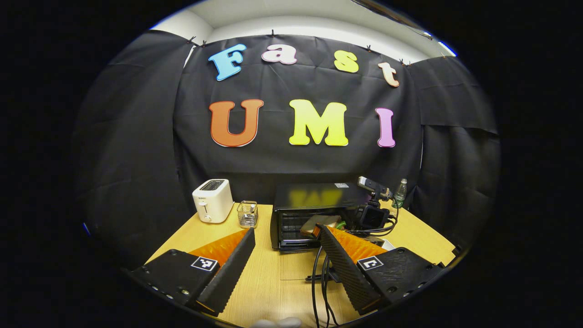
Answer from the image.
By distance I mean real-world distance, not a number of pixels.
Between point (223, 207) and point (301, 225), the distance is 12.2 inches.
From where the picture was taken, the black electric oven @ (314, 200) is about 15.3 inches away.
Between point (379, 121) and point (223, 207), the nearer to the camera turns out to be point (223, 207).
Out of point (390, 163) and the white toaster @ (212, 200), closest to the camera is the white toaster @ (212, 200).
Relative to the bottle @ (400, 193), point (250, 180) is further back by 8.7 inches.
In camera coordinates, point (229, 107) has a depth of 25.0 inches.
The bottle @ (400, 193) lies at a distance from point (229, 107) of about 36.5 inches.
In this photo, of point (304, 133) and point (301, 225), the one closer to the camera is point (301, 225).
